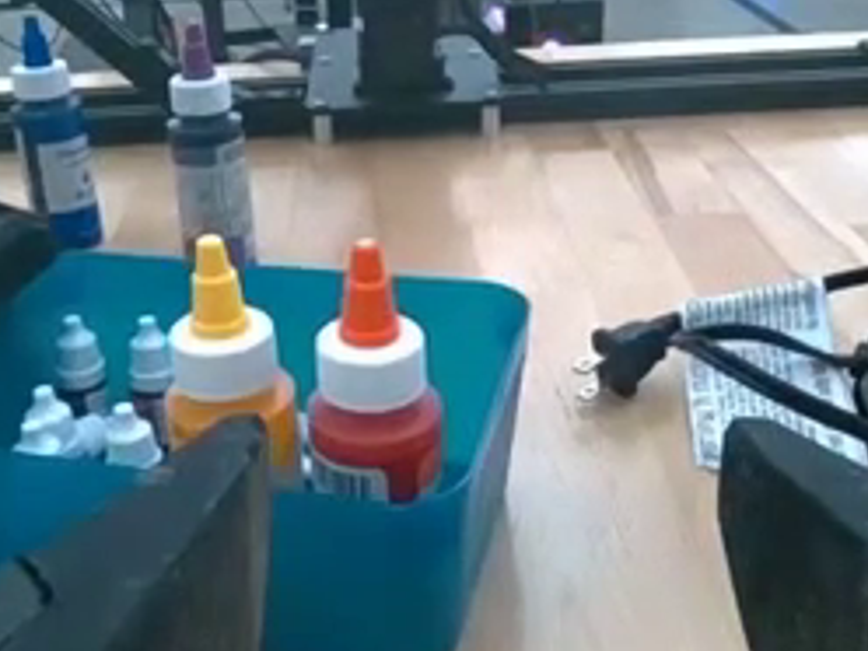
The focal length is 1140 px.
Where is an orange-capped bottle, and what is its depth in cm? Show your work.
Pixel: (232, 383)
Edges: (172, 363), (277, 354)
Size in pixels = √((277 − 172)² + (363 − 354)²) = 105 px
True size ≈ 2.6 cm
Distance = focal length × true size ÷ size in pixels = 1140 × 2.6 ÷ 105 = 28.2 cm
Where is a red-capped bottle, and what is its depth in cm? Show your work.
Pixel: (372, 414)
Edges: (376, 243), (376, 498)
Size in pixels = 498 − 243 = 255 px
True size ≈ 6.1 cm
Distance = focal length × true size ÷ size in pixels = 1140 × 6.1 ÷ 255 = 27.3 cm
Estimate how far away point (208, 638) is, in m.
0.083
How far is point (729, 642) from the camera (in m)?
0.316
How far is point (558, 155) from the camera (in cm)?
68.8
